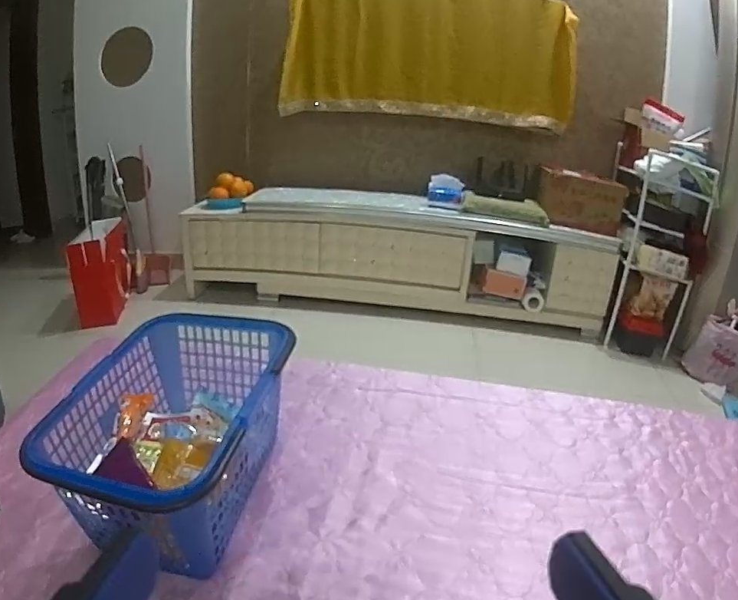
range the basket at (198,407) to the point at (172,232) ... 189 cm
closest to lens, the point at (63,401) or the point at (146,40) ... The point at (63,401)
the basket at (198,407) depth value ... 43 cm
